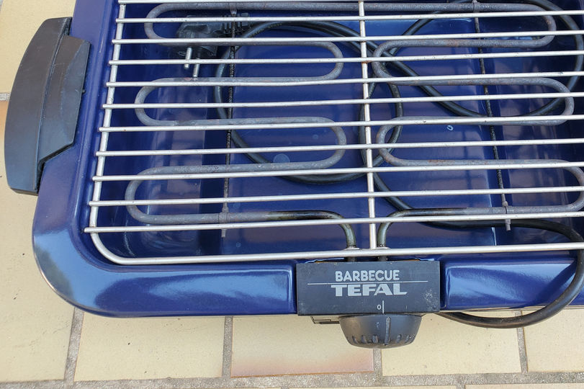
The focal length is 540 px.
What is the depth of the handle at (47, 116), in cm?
43.4
